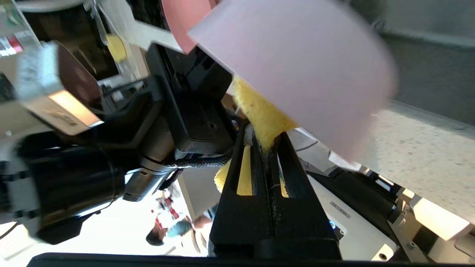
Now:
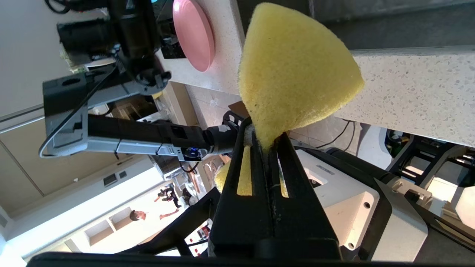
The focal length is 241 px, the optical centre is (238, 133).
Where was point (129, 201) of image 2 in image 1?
hidden
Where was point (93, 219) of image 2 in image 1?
hidden
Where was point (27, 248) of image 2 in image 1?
out of view
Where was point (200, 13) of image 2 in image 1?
out of view
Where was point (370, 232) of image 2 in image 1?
out of view
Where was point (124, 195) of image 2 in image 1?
hidden
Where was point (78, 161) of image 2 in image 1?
[11, 111]
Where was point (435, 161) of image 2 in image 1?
hidden
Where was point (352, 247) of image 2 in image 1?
out of view
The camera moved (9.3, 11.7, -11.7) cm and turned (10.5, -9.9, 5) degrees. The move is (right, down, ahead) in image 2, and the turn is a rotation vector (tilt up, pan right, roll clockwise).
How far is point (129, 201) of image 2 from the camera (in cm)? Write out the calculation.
Match in image 1: hidden, so can't triangulate
Depth by eye ≈ 339.5 cm
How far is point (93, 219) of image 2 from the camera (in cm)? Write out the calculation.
Match in image 1: hidden, so can't triangulate
Depth by eye ≈ 317.0 cm
